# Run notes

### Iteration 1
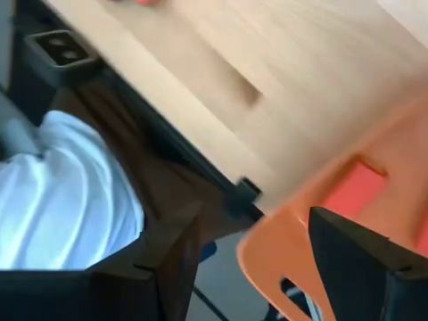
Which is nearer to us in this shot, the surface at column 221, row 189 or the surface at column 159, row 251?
the surface at column 159, row 251

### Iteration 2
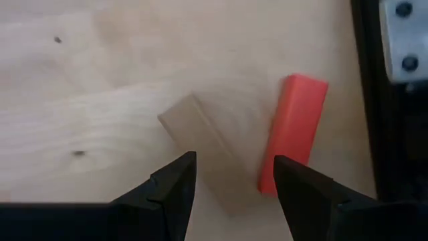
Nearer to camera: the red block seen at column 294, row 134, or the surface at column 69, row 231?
the surface at column 69, row 231

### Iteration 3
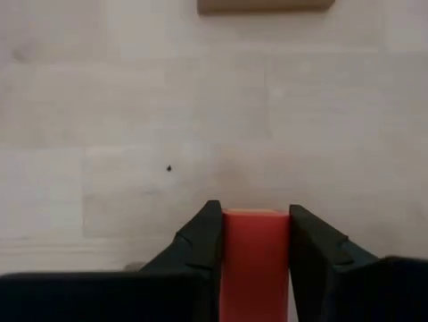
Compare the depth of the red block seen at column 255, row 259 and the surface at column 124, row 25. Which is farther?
the surface at column 124, row 25
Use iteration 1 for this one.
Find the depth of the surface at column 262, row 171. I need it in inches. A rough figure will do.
10 in
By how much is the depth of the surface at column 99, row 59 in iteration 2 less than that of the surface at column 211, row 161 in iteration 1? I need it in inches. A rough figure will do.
6 in

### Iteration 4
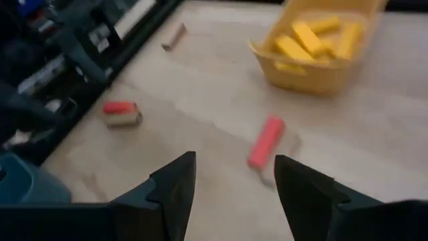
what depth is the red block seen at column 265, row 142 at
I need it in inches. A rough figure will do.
12 in
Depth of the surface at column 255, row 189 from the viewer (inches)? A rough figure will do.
11 in
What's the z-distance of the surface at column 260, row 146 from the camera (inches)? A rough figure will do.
12 in
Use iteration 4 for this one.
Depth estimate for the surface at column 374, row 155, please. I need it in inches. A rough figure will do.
10 in
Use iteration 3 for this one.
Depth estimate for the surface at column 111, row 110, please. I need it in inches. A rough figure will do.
6 in
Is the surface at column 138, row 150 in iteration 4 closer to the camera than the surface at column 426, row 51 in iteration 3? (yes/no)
no
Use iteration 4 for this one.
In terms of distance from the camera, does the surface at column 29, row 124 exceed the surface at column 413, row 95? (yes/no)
no
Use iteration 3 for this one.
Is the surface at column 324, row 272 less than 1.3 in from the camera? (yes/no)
no
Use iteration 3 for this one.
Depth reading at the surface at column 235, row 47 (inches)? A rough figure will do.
6 in
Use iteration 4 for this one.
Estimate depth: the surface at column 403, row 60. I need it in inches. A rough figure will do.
12 in
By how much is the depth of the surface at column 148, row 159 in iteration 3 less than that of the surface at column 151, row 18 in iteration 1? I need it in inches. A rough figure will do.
4 in
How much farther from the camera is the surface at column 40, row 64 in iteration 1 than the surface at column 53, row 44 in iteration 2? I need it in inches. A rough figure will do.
5 in
